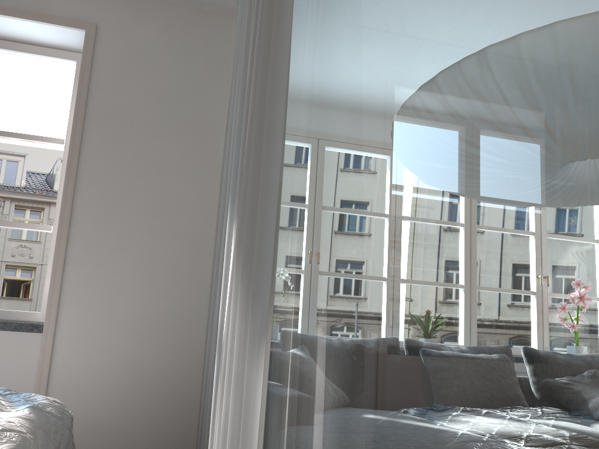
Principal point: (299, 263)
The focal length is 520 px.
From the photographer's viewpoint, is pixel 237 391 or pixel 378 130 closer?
pixel 378 130

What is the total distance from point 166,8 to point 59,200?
1.31 metres

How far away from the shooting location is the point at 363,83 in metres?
0.88

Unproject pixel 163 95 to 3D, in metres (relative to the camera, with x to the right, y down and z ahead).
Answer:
(-0.79, -0.98, 3.02)

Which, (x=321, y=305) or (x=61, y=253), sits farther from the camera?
(x=61, y=253)

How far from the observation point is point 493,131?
0.48m

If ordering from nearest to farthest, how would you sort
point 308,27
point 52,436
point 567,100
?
1. point 567,100
2. point 308,27
3. point 52,436

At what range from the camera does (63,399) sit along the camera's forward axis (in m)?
2.65

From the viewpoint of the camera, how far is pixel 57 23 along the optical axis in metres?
2.92

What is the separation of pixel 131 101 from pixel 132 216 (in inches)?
26.6

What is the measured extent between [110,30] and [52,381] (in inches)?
78.6

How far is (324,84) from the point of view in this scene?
1160 mm

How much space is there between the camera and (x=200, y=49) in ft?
10.2

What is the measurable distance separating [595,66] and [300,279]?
2.92 feet

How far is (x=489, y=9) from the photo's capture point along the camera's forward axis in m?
0.51

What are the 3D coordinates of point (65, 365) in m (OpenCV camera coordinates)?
(-1.21, 0.53, 2.68)

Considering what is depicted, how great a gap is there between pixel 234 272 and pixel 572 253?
2.92 ft

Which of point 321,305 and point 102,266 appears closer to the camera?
point 321,305

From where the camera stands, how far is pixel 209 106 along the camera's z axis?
3069 mm

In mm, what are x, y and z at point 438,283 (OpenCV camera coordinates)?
(149, 22, 556)

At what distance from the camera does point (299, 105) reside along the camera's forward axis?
143 centimetres

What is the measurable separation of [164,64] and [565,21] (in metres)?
3.00

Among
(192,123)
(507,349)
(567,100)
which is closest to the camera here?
(567,100)
